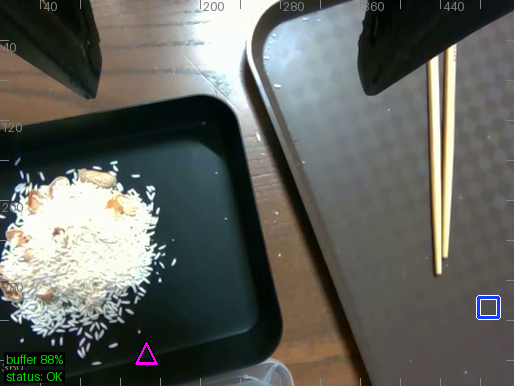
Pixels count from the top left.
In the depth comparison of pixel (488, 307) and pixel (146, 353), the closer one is pixel (146, 353).
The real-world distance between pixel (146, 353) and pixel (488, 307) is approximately 28 centimeters.
